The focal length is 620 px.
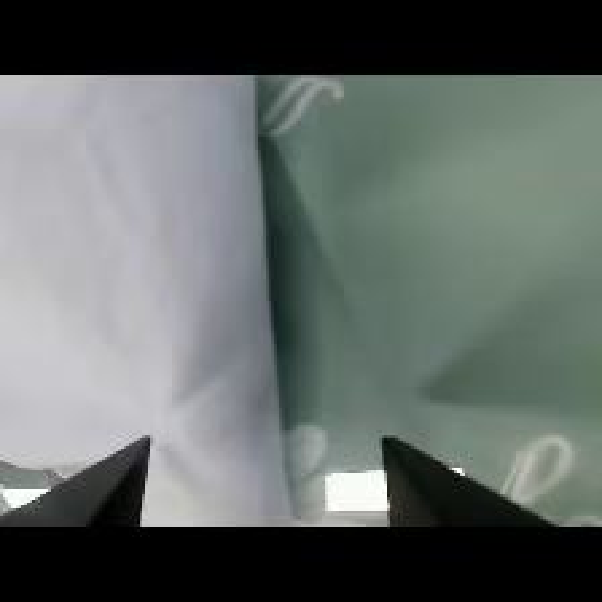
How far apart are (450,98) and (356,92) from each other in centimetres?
2.3

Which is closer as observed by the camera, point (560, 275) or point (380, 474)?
point (560, 275)

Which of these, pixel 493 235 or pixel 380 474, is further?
pixel 380 474

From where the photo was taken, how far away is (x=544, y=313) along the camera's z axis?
14.6cm

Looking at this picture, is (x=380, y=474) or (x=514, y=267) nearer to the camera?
(x=514, y=267)

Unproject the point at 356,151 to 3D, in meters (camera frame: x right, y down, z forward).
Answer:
(0.024, -0.046, 0.154)

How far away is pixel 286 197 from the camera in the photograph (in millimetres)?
171

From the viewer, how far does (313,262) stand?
0.577ft

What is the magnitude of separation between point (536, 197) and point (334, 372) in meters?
0.08

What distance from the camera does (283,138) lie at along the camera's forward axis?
0.16m

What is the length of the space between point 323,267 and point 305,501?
0.310 feet

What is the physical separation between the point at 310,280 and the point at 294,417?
53 mm

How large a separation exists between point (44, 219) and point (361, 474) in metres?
0.14

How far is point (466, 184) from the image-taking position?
0.14m

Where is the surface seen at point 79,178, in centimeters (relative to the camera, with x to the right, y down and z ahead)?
(-5.8, -4.9, 19.5)

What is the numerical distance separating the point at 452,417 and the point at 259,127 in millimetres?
96

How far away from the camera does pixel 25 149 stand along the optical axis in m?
0.20

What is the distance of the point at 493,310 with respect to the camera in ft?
0.50

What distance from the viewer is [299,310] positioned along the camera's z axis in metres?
0.19

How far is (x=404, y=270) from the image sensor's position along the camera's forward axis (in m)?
0.16

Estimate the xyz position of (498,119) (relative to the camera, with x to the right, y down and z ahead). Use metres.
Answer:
(0.051, -0.046, 0.133)
